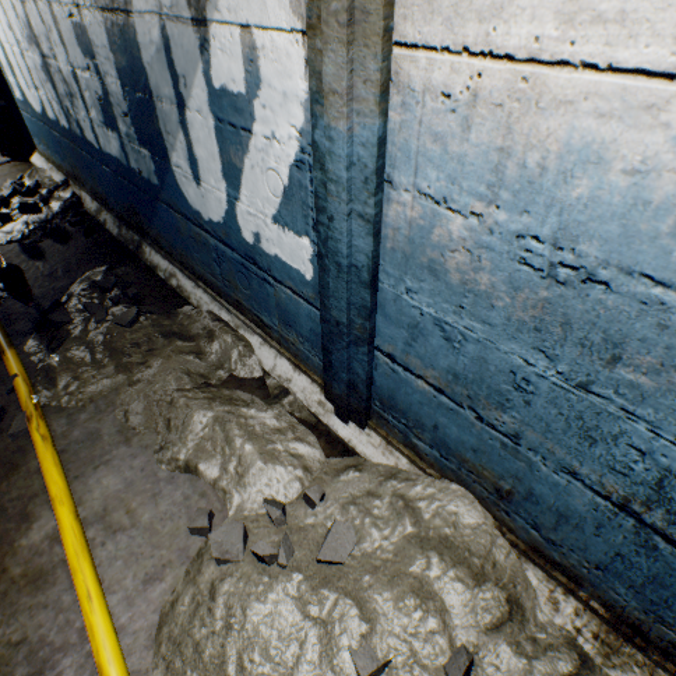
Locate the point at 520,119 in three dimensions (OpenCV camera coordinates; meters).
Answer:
(0.36, -0.44, 0.92)

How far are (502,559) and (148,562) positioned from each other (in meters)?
1.30

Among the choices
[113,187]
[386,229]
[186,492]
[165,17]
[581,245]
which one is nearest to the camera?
[581,245]

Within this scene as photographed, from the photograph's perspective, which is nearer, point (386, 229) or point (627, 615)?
point (386, 229)

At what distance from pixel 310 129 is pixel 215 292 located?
59.4 inches

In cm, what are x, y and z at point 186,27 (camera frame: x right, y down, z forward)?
(-56, -115, 155)

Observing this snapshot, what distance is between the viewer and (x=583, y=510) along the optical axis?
135 centimetres

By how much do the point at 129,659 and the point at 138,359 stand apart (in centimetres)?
145

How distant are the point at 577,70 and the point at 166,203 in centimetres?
228

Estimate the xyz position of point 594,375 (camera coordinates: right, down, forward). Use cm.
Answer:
(58, 8, 110)

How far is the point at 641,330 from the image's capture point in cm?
97

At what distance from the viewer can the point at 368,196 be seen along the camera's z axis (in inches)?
50.1

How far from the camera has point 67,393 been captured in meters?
2.30

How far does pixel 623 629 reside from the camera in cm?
146

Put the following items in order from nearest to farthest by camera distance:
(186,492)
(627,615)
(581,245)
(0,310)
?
(581,245)
(627,615)
(186,492)
(0,310)

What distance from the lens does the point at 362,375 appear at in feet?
5.88

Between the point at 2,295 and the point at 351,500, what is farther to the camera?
the point at 2,295

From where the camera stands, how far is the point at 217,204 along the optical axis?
6.79 ft

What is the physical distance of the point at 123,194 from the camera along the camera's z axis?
3086 millimetres

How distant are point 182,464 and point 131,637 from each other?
65 cm

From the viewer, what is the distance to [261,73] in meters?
1.39

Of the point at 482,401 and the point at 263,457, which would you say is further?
the point at 263,457

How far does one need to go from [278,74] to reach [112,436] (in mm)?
1782
